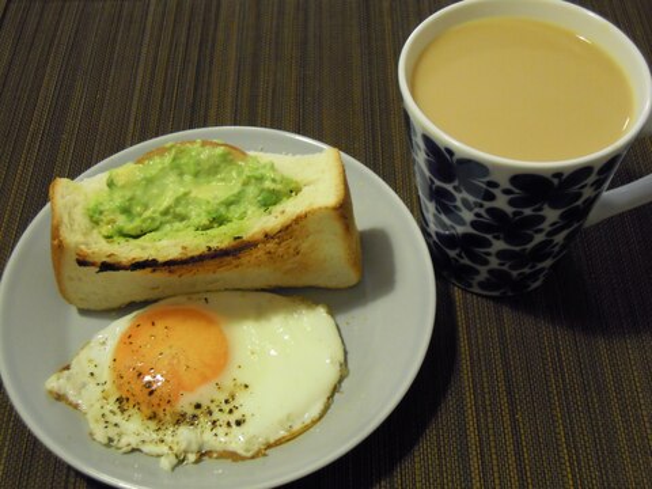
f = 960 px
Sanity check: how long is the green avocado topping really (centimetres)? Roughly is fine.
Answer:
Approx. 8 cm
Looking at this picture, how long is the slice of toast (centimetres)? Roughly is fine.
Answer:
Approx. 12 cm
Please tell me how long the fried egg is. Use centimetres. Roughly is fine.
Answer:
Approx. 11 cm
